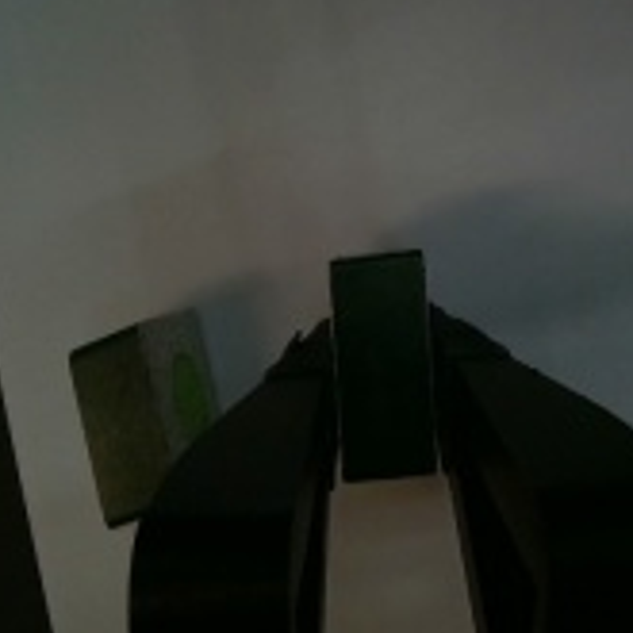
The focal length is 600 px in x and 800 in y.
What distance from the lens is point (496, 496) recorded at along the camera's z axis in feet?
0.308

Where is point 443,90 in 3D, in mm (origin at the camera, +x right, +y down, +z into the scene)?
(39, -53, 182)

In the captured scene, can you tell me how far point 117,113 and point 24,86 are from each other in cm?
3.7

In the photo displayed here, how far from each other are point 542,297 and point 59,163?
0.549 feet

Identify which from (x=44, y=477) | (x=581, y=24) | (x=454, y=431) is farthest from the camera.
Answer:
(x=44, y=477)

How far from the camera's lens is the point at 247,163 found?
7.81 inches

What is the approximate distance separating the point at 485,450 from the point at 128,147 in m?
0.156

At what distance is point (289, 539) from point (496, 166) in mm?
132

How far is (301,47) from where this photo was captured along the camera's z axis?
0.629ft

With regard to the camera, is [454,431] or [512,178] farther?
[512,178]

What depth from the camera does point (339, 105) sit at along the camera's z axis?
190mm

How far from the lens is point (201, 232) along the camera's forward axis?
0.668 ft

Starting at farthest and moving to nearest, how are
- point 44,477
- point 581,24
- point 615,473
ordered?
point 44,477
point 581,24
point 615,473

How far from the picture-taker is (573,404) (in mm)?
93

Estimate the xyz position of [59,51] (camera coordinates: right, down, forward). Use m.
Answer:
(-0.090, -0.070, 0.212)

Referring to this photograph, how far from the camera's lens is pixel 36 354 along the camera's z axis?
0.221 meters

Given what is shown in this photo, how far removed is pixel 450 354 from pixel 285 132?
0.100 metres

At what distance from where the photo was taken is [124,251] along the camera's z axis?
0.691 feet

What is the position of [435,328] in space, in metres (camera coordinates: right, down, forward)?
(0.026, 0.002, 0.129)

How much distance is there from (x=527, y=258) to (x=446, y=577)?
79mm

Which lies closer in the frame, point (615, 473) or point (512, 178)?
point (615, 473)

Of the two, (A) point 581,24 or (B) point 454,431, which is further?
(A) point 581,24

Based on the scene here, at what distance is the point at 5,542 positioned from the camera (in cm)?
23.0
